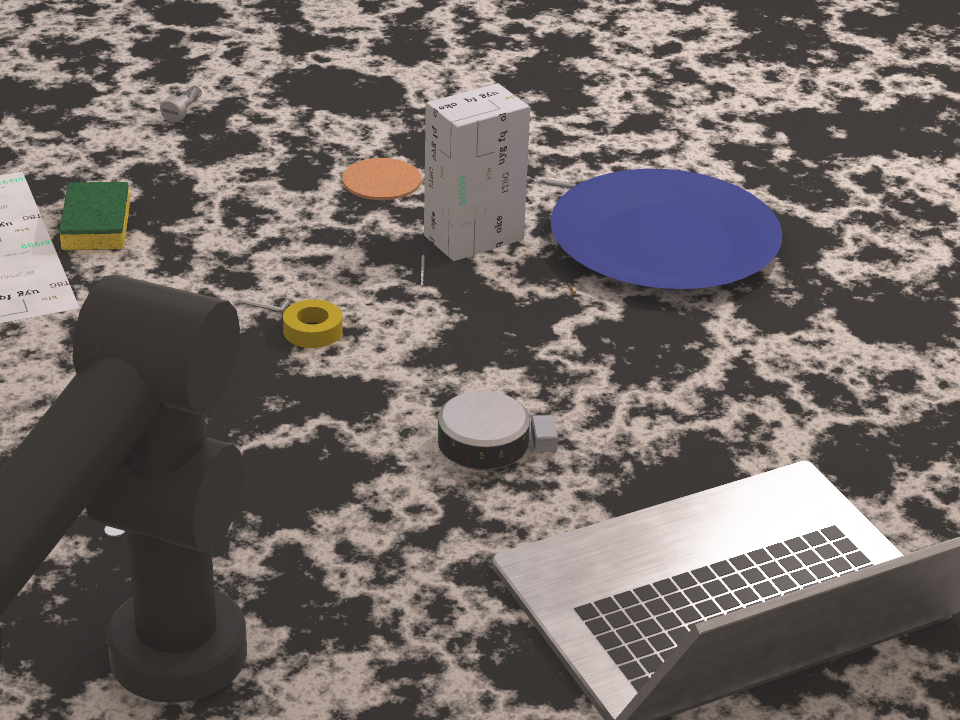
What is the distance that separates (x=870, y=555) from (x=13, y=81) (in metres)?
1.260

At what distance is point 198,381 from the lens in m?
1.396

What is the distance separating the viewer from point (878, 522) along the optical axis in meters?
1.763

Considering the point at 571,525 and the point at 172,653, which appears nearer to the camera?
the point at 172,653

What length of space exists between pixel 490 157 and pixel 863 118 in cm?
57.6

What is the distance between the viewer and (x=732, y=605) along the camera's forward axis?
164.7 centimetres

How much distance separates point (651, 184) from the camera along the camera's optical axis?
7.284ft

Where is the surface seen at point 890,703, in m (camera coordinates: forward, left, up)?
(1.576, -0.329, -0.276)

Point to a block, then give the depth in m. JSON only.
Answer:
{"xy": [544, 433], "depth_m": 1.826}

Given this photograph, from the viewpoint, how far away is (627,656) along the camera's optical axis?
1.593 meters

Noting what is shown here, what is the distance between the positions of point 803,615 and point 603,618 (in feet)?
0.781

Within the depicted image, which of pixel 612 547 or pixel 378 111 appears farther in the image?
pixel 378 111

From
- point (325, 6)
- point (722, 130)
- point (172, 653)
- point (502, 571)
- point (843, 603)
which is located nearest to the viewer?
point (843, 603)

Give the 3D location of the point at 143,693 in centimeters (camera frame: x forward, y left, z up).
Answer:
(154.9, 26.5, -26.3)

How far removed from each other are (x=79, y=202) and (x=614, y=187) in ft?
1.940

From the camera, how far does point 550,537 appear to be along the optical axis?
1.714 metres

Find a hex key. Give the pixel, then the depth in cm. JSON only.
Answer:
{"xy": [265, 305], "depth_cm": 201.4}

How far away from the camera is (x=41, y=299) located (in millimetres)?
2018

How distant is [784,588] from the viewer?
166.7cm
